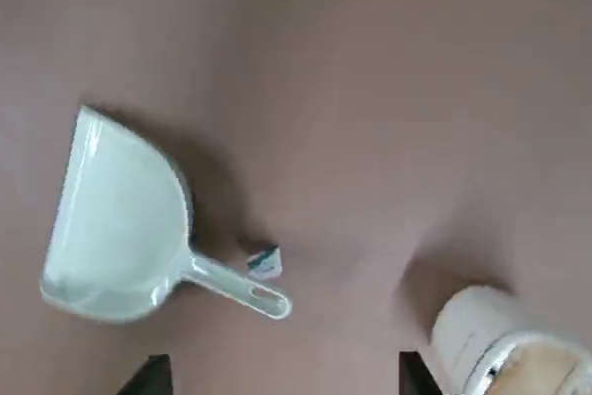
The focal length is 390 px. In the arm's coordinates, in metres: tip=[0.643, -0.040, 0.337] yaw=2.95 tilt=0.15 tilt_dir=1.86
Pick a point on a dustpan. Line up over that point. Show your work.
Dustpan: pixel (119, 255)
Going straight down, the gripper lands at: (284, 199)
Gap right in the picture ≈ -0.204 m
Gap up in the picture ≈ -0.065 m
Picture right, in the arm's axes = (cos(yaw), sin(yaw)) = (cos(2.95), sin(2.95)) = (-0.982, 0.190)
Picture up, in the arm's axes = (-sin(yaw), cos(yaw)) = (-0.190, -0.982)
Move = gap right × picture right + gap up × picture up = -0.204 × (-0.982, 0.190) + (-0.065) × (-0.190, -0.982) = (0.213, 0.025) m
Target = tip + move = (0.643, -0.040) + (0.213, 0.025) = (0.856, -0.015) m
Distance to move = √(0.213² + 0.025²) = 0.214 m
Lined up to begin with (within 0.02 m)? 0.214 ≥ 0.02, so no
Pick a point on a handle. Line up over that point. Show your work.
Handle: pixel (207, 273)
Going straight down, the gripper lands at: (284, 199)
Gap right in the picture ≈ -0.090 m
Gap up in the picture ≈ -0.075 m
Picture right, in the arm's axes = (cos(yaw), sin(yaw)) = (cos(2.95), sin(2.95)) = (-0.982, 0.190)
Picture up, in the arm's axes = (-sin(yaw), cos(yaw)) = (-0.190, -0.982)
Move = gap right × picture right + gap up × picture up = -0.090 × (-0.982, 0.190) + (-0.075) × (-0.190, -0.982) = (0.103, 0.057) m
Target = tip + move = (0.643, -0.040) + (0.103, 0.057) = (0.746, 0.017) m
Distance to move = √(0.103² + 0.057²) = 0.118 m
Lined up to begin with (within 0.02 m)? 0.118 ≥ 0.02, so no
